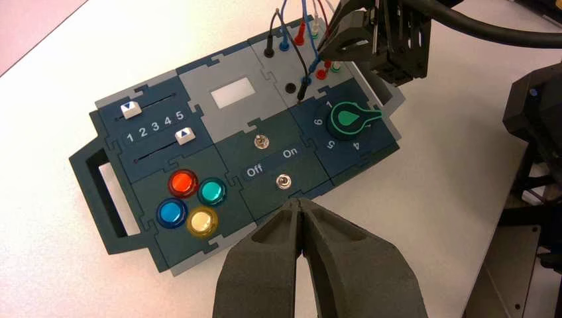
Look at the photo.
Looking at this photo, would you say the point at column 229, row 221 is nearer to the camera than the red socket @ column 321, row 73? yes
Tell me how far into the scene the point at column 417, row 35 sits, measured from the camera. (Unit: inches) 9.2 in
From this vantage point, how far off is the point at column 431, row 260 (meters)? 0.411 m
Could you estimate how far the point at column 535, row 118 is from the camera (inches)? 14.2 in
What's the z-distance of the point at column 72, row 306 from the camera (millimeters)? 348 mm
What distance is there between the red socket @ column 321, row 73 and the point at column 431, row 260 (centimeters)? 30.6 cm
